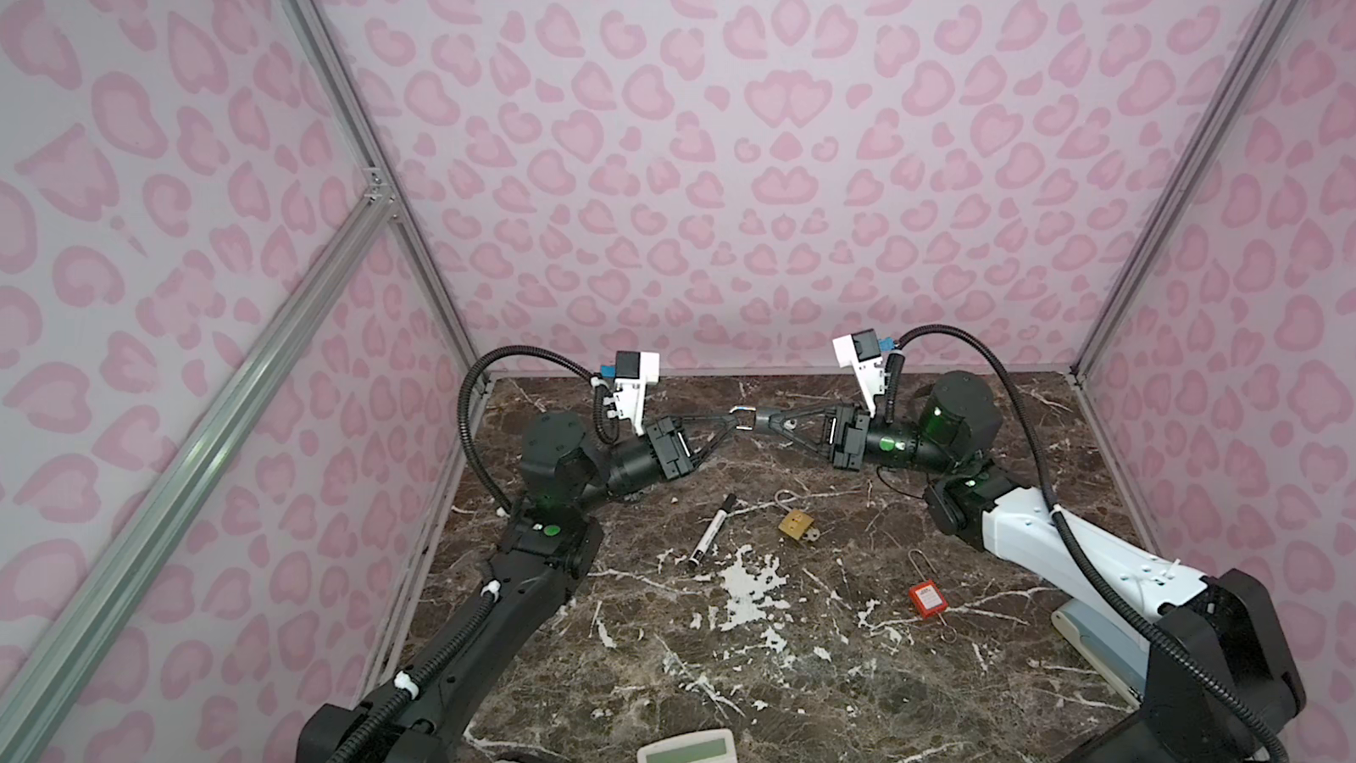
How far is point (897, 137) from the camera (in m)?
0.934
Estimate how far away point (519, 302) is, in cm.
114.8
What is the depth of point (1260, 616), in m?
0.456
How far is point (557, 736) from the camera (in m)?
0.820
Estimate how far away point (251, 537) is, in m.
0.728
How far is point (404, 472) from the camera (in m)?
1.033
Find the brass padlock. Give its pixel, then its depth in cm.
(797, 523), 100.1 cm
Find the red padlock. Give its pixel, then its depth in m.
(927, 598), 0.920 m
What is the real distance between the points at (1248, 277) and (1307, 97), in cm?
22.0
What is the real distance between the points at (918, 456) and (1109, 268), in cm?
68.8
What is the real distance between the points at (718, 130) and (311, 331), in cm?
59.6
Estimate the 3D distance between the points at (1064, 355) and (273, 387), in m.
1.272
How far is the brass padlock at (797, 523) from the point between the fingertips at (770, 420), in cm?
34.5
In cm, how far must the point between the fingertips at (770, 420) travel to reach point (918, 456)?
16.2
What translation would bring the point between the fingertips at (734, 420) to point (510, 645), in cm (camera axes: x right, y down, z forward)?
-18.0, 18.6, -18.0
